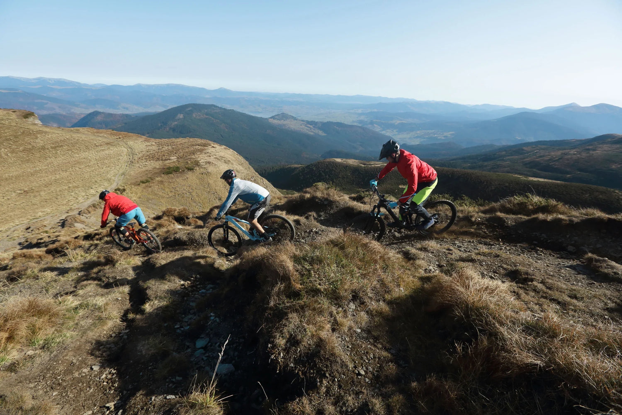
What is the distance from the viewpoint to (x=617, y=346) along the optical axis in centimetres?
321

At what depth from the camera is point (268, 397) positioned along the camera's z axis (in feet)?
12.4

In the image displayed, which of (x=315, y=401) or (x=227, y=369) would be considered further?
(x=227, y=369)

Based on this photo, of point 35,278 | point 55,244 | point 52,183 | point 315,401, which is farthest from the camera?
point 52,183

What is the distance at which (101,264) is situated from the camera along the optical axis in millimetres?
8719

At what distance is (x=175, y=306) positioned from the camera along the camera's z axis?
616 cm

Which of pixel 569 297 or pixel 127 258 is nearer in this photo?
pixel 569 297

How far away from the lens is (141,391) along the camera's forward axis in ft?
13.2

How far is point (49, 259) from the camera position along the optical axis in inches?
420

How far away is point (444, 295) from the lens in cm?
453

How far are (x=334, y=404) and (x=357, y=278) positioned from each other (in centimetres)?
217

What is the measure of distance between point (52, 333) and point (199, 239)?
5.07 metres

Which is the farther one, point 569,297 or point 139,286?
point 139,286

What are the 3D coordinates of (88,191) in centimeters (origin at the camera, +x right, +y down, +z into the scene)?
(-2888, -202, 3394)

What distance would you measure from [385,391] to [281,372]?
4.91 ft

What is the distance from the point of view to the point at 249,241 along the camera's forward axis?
8.92m

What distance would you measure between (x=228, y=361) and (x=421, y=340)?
3.25 m

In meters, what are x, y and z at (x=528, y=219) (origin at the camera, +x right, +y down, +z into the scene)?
(7.37, 0.41, 8.84)

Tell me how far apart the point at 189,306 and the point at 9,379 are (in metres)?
2.82

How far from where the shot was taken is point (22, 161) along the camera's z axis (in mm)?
45656

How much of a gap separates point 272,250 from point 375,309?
2.76m

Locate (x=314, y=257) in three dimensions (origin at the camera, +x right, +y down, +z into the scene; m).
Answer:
(0.08, 1.07, 5.53)

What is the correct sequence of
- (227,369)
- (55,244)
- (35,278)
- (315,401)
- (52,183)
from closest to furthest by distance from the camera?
(315,401) → (227,369) → (35,278) → (55,244) → (52,183)
